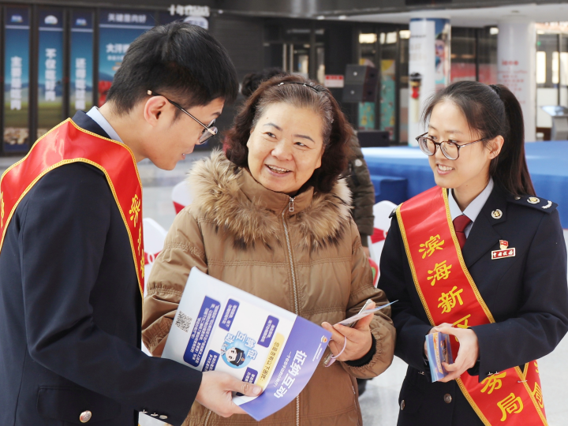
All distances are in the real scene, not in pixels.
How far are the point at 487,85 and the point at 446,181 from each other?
0.28 meters

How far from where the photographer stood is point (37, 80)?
44.4 feet

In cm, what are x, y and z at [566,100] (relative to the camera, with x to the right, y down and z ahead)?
(854, -341, 2002)

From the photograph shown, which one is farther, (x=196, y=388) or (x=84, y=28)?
(x=84, y=28)

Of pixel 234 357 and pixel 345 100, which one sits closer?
pixel 234 357

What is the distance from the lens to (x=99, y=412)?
48.3 inches

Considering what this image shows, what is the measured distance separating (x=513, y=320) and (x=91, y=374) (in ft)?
3.25

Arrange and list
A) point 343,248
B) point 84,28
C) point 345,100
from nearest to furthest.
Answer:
point 343,248, point 345,100, point 84,28

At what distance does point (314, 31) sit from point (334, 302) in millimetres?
15815

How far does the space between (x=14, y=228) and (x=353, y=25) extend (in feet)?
55.1

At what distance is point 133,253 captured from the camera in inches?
49.8

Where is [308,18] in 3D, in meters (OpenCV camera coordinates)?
(0.61, -4.78, 16.16)

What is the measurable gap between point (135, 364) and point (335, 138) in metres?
0.81

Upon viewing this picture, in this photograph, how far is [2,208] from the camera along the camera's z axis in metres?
1.26

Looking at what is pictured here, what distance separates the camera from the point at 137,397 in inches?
45.5

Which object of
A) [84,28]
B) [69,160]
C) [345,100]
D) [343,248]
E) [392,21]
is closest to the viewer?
[69,160]

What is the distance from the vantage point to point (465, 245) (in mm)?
1712

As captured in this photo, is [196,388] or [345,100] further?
[345,100]

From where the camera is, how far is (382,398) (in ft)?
11.1

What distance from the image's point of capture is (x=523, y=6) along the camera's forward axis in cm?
1277

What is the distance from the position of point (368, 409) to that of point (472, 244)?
181 cm

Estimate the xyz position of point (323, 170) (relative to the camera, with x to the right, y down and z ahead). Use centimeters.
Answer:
(10, -11, 169)

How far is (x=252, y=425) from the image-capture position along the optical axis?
1.54 metres
